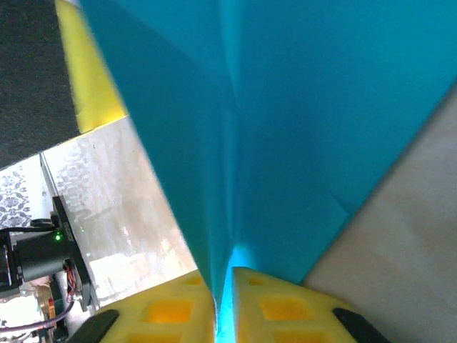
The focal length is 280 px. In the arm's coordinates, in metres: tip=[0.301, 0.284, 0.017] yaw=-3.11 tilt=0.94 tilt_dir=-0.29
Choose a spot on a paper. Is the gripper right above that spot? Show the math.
Paper: pixel (307, 106)
Where the gripper would land: (230, 280)
Offset right in the picture ≈ 0.024 m
Offset up in the picture ≈ 0.055 m
Picture right, in the arm's axes = (cos(yaw), sin(yaw)) = (cos(-3.11), sin(-3.11)) = (-1.000, -0.032)
Picture up, in the arm's axes = (-sin(yaw), cos(yaw)) = (0.032, -1.000)
Move = offset right × picture right + offset up × picture up = 0.024 × (-1.000, -0.032) + 0.055 × (0.032, -1.000) = (-0.022, -0.056) m
Goal = tip + move = (0.301, 0.284) + (-0.022, -0.056) = (0.279, 0.228) m
Length of the move = √((-0.022)² + (-0.056)²) = 0.060 m
Lined up (within 0.02 m)? 0.060 ≥ 0.02, so no
